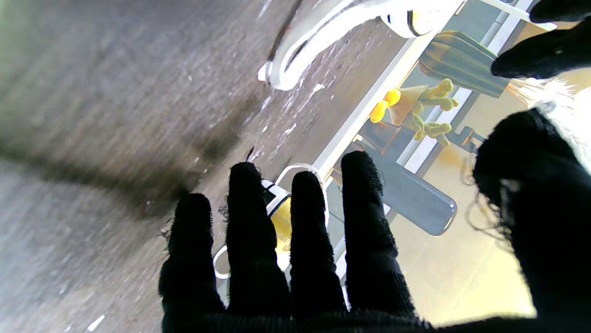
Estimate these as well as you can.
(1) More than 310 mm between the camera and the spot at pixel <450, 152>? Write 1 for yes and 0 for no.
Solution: 1
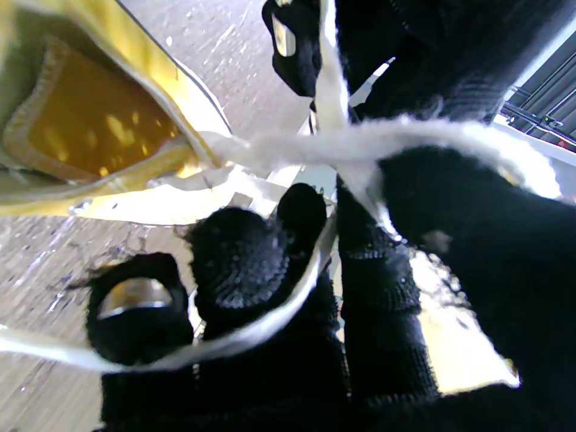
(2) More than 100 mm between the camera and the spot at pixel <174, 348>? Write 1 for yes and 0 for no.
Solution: 0
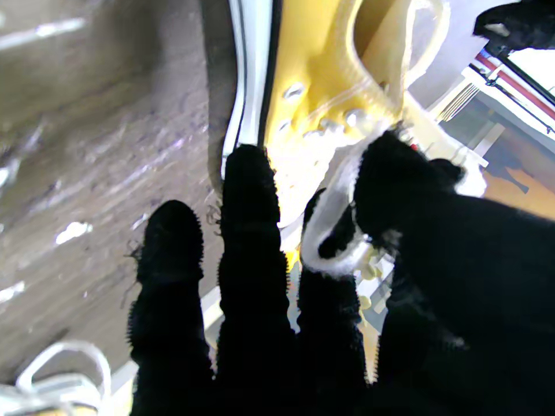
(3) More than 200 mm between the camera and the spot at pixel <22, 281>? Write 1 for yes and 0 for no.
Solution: 0
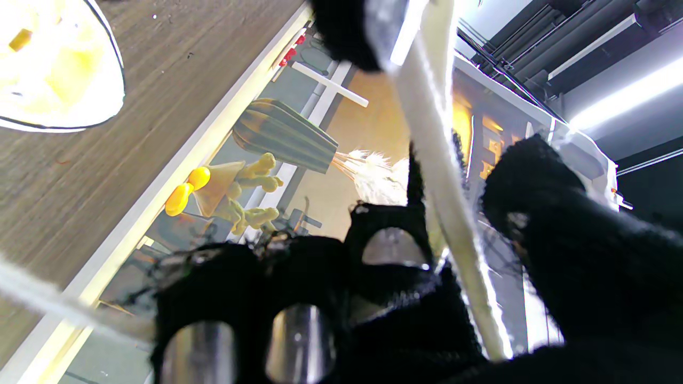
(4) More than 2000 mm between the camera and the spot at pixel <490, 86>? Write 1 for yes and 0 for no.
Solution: 0
